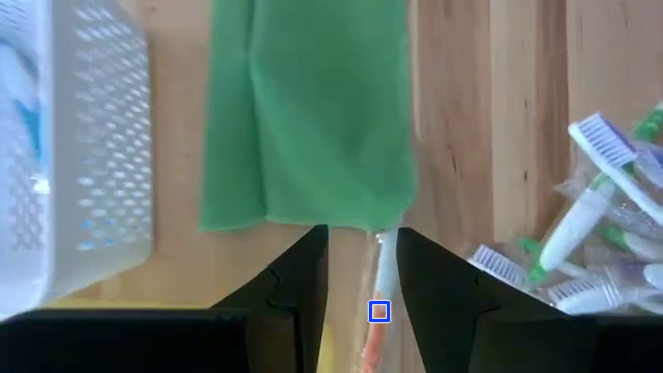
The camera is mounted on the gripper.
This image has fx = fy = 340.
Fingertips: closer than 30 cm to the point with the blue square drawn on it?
Yes
